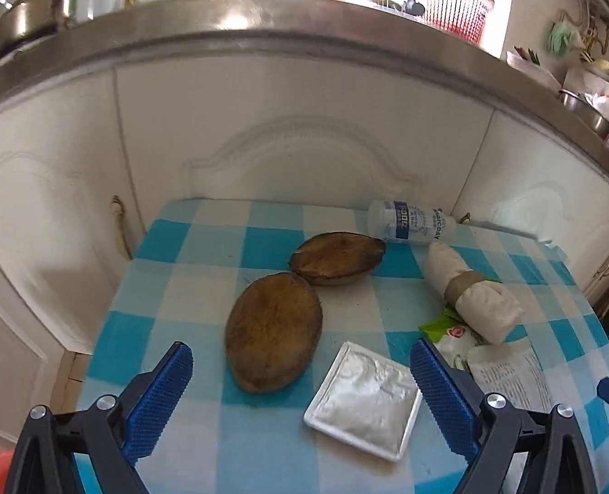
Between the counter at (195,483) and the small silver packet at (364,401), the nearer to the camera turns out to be the counter.
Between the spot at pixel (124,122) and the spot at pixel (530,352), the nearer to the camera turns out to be the spot at pixel (530,352).
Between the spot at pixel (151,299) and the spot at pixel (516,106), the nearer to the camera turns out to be the spot at pixel (151,299).
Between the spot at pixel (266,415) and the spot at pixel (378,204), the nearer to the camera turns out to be the spot at pixel (266,415).
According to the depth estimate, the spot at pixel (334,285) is 222 mm from the camera.
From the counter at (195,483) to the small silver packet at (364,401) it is 108 mm.
